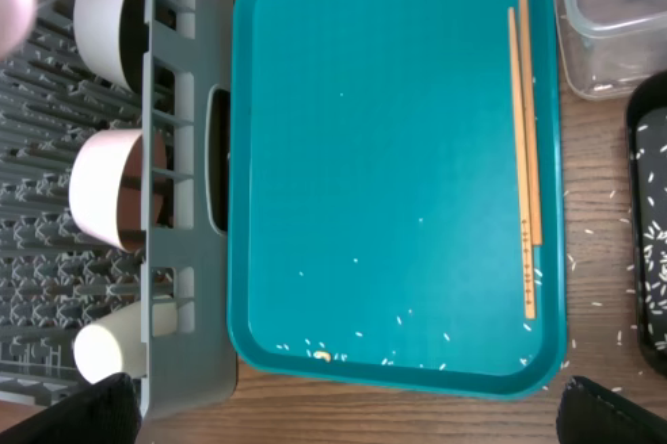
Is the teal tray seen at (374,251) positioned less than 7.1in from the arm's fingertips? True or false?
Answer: false
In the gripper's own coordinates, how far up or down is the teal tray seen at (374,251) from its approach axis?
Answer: 3.9in down
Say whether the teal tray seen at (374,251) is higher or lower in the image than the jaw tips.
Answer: higher
